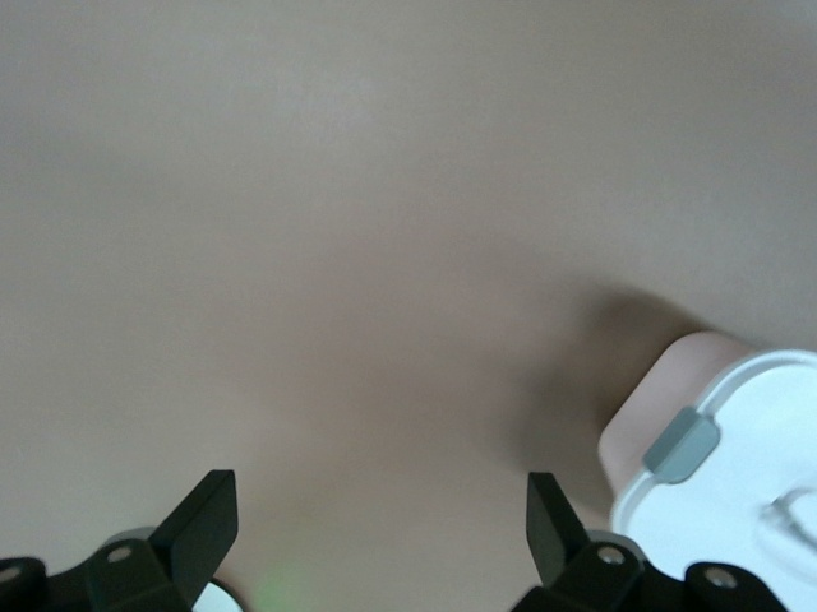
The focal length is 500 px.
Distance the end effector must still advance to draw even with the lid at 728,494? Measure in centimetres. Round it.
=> 24
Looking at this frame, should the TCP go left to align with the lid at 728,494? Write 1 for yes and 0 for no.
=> 0
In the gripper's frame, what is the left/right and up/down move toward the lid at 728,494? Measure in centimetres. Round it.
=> 28 right, 11 down
